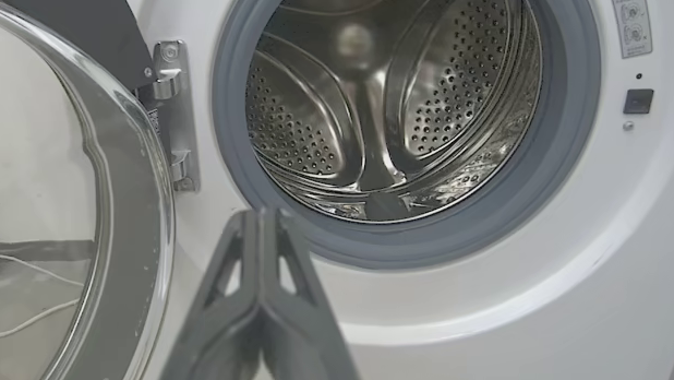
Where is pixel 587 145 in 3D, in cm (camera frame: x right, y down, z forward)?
(22.6, -4.0, 51.5)

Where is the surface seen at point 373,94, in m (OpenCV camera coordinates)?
(0.055, -0.151, 0.858)

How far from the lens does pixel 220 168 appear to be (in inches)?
19.69

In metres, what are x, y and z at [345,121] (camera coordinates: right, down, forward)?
(0.011, -0.110, 0.870)

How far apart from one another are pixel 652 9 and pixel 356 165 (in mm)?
505

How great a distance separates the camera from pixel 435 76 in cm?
84.5

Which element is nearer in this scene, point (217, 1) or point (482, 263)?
point (217, 1)

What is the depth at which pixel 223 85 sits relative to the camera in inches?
18.47

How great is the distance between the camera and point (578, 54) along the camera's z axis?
1.567 feet

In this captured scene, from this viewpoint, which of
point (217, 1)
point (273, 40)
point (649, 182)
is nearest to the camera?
point (217, 1)

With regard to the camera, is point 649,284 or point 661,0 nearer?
point 661,0

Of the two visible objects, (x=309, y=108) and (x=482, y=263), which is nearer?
(x=482, y=263)

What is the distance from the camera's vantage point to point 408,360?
574mm

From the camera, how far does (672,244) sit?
53.4 cm

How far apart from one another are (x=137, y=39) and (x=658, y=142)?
45.8 centimetres

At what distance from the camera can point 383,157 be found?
0.904 m

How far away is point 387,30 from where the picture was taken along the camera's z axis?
824 mm

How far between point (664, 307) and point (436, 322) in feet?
0.732

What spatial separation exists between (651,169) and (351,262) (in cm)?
28.7

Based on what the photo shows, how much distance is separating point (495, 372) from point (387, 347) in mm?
122

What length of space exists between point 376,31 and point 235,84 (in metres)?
0.410

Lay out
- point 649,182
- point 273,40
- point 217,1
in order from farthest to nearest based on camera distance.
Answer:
point 273,40 > point 649,182 > point 217,1

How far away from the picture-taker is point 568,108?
0.498 meters
